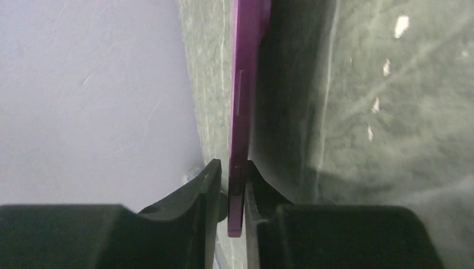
Q: Tell me the sideways offset of the lavender phone case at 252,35 relative to the end effector.
A: right 1.0 cm
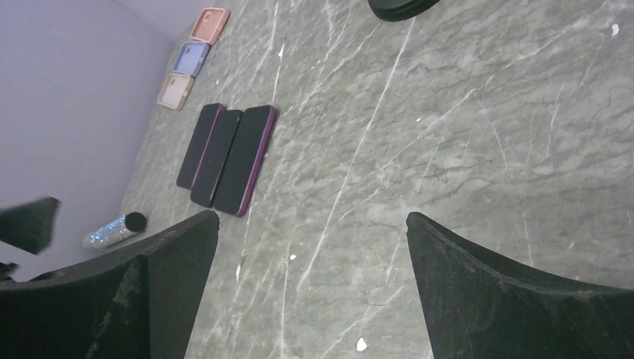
Q: Tell me the sideways offset of the phone at 234,191 relative to the end effector.
A: left 10.7 cm
